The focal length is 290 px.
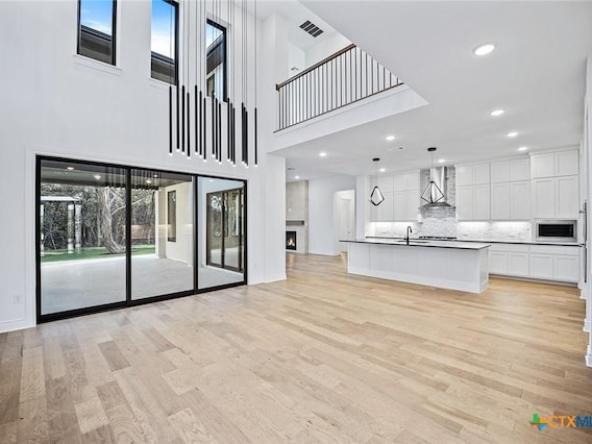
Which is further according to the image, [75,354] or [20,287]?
[20,287]

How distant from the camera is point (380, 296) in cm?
510

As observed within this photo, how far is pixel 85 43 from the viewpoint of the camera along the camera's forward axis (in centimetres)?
413

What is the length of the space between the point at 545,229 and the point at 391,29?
20.2 ft

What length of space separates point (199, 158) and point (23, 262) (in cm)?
285

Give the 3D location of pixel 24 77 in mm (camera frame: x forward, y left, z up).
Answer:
(3525, 3407, 1809)

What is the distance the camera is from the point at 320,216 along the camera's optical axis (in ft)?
38.0

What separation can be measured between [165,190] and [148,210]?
0.45 meters

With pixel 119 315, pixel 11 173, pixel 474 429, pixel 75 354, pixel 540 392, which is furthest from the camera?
pixel 119 315

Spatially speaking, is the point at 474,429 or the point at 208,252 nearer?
the point at 474,429

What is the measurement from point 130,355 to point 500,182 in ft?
26.2

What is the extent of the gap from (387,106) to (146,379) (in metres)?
4.21

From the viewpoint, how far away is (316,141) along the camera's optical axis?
533 centimetres

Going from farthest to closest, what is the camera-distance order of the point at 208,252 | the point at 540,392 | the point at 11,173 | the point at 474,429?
the point at 208,252
the point at 11,173
the point at 540,392
the point at 474,429

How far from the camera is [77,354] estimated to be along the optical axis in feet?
9.22

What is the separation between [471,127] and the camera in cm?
482

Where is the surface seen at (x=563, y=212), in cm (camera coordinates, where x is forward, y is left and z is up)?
(614, -539, 20)

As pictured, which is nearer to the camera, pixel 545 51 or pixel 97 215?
pixel 545 51

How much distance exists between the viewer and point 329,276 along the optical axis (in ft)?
22.7

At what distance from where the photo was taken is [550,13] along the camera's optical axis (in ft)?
7.22

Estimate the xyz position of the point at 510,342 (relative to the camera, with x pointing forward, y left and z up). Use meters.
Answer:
(3.24, -2.29, -1.29)

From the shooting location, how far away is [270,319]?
3889mm

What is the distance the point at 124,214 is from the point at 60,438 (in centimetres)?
329
